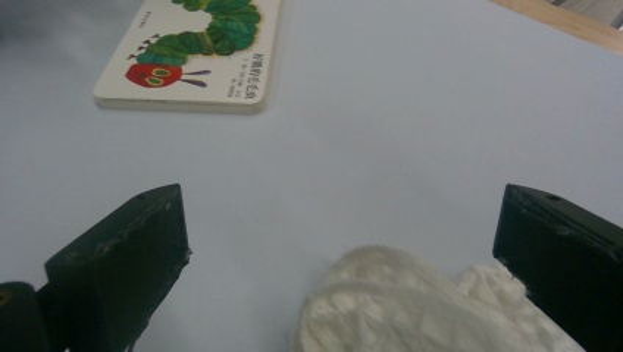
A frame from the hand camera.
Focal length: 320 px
the point at x=259, y=261 or the point at x=147, y=44 nearer to camera
Answer:
The point at x=259, y=261.
How far is the point at x=328, y=40 beyond the point at x=429, y=109 as seen from the camera?
Answer:
5.0 cm.
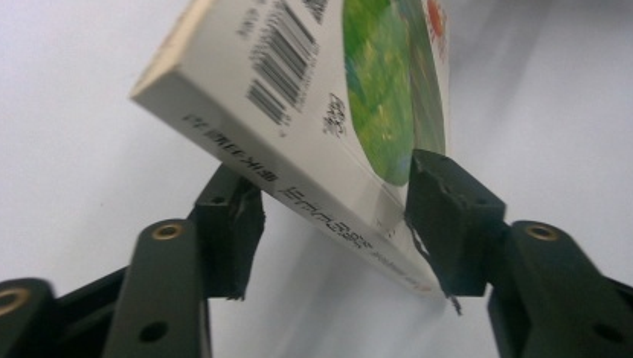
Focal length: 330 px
the point at x=328, y=60 or the point at x=595, y=224 nearer to camera
Answer:
The point at x=328, y=60.
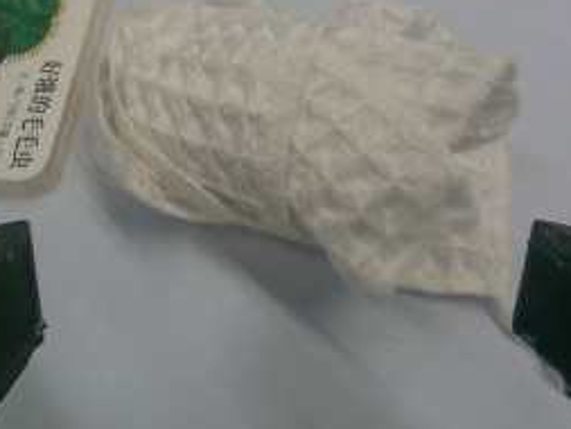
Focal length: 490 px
the point at x=411, y=231 or the point at x=102, y=294 nearer to camera
Answer:
The point at x=411, y=231.
